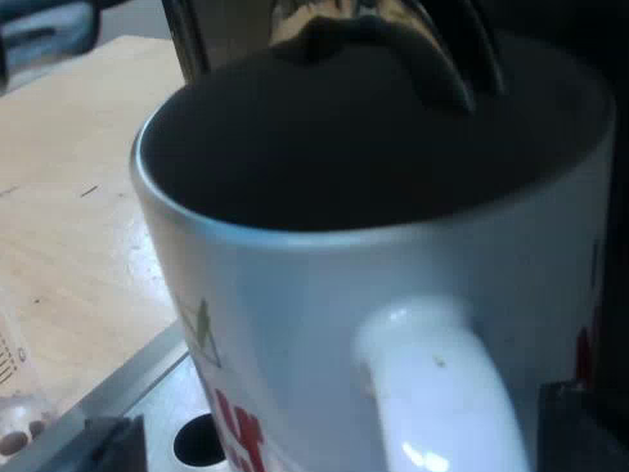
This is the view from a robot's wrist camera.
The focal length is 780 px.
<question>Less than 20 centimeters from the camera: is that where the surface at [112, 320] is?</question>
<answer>no</answer>
